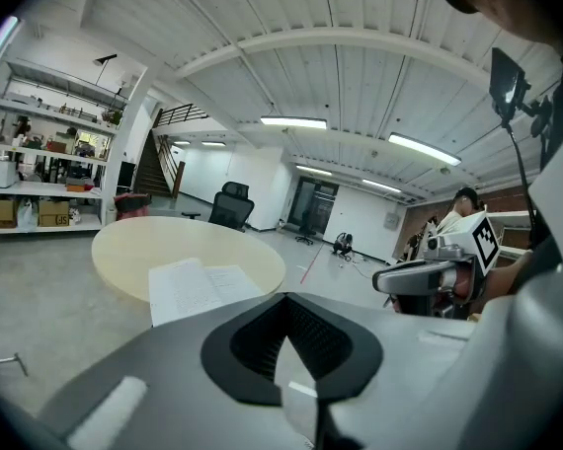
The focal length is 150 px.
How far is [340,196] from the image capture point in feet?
16.942

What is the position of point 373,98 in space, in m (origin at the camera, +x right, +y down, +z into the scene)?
(1.281, -1.753, 1.487)

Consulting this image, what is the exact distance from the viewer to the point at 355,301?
2050mm

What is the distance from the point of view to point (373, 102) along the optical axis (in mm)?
1558

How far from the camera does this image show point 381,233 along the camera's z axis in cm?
490.7

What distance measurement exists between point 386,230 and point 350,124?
13.755 ft

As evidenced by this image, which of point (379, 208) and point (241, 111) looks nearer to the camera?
point (241, 111)

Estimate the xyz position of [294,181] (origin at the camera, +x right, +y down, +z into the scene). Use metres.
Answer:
(0.497, -1.634, 5.388)

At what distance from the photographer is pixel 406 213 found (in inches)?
183.75

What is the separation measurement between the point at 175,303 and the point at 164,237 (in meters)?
0.478

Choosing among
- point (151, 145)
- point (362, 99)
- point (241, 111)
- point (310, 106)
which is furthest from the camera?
point (151, 145)

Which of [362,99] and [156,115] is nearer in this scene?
[362,99]

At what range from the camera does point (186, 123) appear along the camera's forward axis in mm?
4378

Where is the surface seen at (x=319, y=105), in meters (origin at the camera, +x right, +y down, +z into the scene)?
(0.642, -2.016, 2.064)

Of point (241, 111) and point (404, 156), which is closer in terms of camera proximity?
point (404, 156)

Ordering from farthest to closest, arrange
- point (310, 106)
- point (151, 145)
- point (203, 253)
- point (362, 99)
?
1. point (151, 145)
2. point (310, 106)
3. point (362, 99)
4. point (203, 253)

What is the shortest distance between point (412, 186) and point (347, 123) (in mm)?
3280

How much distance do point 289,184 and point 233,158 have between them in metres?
2.218

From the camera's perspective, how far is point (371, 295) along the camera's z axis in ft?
7.711

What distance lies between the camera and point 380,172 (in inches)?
151.19

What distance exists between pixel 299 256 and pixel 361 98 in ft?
10.755

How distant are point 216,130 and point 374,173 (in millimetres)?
5090

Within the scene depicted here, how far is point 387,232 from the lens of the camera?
15.940 feet
